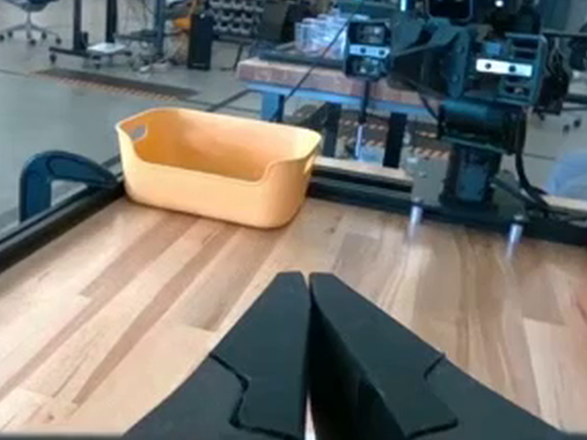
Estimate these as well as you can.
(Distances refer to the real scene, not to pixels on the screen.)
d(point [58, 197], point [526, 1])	51cm.
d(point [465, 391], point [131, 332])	42cm.
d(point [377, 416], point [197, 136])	72cm.
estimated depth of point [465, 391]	7cm.
